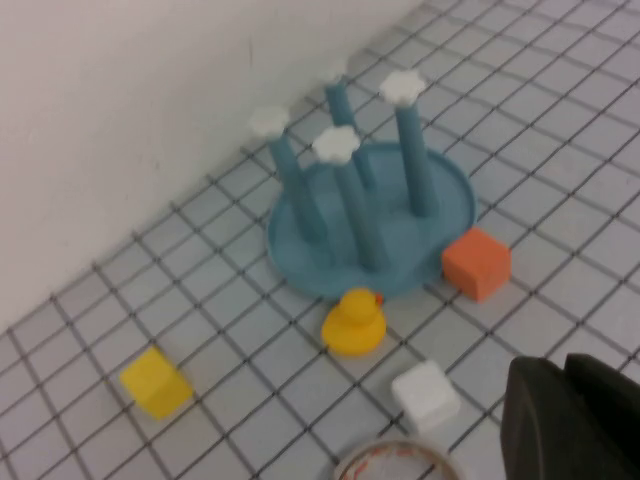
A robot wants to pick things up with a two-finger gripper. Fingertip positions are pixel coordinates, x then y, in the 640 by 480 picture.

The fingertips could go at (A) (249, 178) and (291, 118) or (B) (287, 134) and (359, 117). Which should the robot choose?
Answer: A

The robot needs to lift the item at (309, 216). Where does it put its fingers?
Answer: [[242, 148], [319, 135]]

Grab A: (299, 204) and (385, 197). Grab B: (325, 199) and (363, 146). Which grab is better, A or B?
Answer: B

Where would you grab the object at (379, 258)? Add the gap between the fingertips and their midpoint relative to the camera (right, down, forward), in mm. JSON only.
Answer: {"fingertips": [[310, 183], [379, 161]], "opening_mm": 53, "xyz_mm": [17, -54, 438]}

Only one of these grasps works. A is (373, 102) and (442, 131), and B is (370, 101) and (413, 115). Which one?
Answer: A

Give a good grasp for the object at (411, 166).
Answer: [[374, 123], [443, 107]]

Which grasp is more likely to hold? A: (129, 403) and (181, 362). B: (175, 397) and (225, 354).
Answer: A

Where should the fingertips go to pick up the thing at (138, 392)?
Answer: [[132, 416], [191, 365]]

